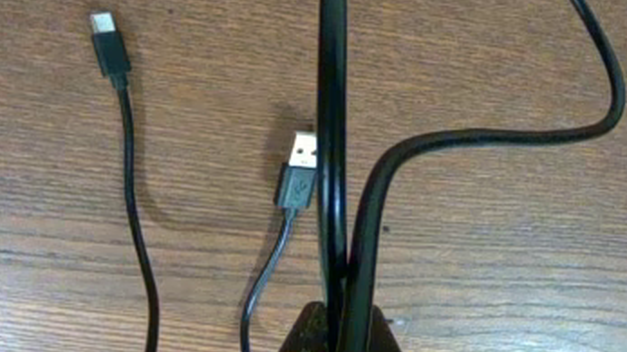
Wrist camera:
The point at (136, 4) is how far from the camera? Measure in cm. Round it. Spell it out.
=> Twenty-two centimetres
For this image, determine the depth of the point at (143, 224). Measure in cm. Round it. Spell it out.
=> Twenty-three centimetres
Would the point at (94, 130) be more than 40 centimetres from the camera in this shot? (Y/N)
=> N
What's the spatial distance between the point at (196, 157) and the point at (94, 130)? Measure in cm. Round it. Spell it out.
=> Four centimetres
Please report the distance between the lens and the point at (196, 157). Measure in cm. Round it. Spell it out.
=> Twenty-three centimetres
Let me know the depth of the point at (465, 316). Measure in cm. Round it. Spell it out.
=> Twenty-four centimetres
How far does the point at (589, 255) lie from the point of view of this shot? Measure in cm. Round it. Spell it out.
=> Twenty-three centimetres
